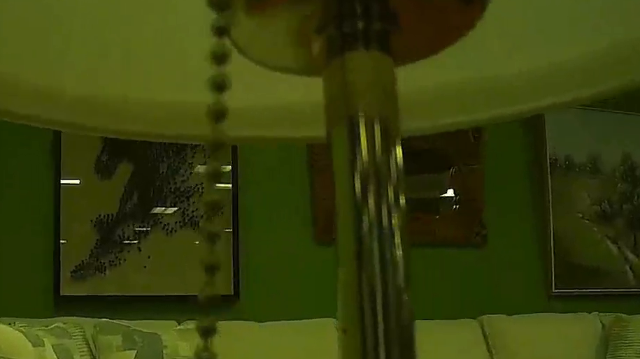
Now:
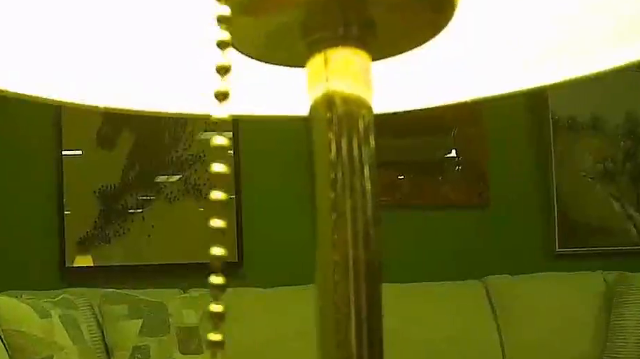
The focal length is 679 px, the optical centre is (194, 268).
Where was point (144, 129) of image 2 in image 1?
[143, 158]
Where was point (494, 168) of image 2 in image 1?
[491, 207]
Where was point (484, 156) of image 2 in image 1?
[481, 194]
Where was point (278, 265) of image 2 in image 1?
[273, 299]
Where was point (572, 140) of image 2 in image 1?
[569, 181]
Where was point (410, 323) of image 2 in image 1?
out of view
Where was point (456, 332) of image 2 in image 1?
out of view
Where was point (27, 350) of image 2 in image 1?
out of view
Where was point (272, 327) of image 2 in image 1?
out of view
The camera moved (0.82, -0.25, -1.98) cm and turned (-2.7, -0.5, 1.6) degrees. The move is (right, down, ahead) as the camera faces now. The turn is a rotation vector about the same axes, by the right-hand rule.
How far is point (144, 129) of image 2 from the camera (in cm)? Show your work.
In image 1: (143, 158)
Lens distortion: small
Corrected for the turn = (143, 158) rotated by (2.7, 0.5, -1.6) degrees = (145, 126)
Shift in y = 126 - 129 = -3 px, too small to triangulate
Depth ≈ 277.3 cm
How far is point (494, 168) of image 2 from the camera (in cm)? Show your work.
In image 1: (491, 207)
Lens distortion: small
Corrected for the turn = (491, 207) rotated by (2.7, 0.5, -1.6) degrees = (498, 166)
Shift in x = 498 - 494 = 4 px, too small to triangulate
Depth ≈ 315.2 cm
